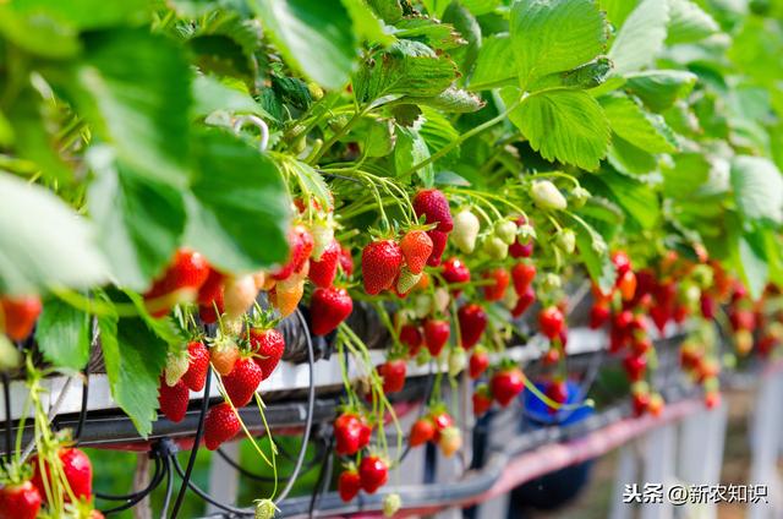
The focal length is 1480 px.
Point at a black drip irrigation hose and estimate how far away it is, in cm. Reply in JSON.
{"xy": [308, 410], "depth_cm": 113.8}
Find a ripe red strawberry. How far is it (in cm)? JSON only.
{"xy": [178, 283], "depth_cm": 79.9}
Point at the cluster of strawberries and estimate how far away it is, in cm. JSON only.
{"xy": [354, 446], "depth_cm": 120.6}
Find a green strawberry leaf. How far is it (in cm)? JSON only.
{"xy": [236, 205], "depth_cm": 75.1}
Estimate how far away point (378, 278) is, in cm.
99.6
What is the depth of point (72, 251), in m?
0.674
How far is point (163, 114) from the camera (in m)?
0.707
